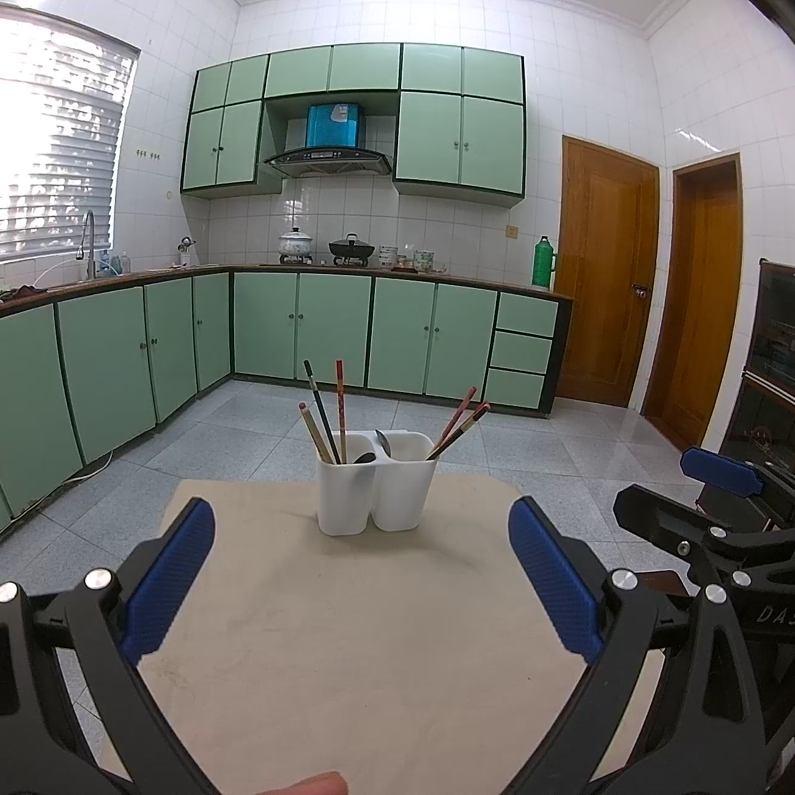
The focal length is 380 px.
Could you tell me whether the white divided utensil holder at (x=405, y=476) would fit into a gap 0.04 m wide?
No.

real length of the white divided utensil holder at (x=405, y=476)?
0.14 m.

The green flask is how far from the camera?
2.02 m.

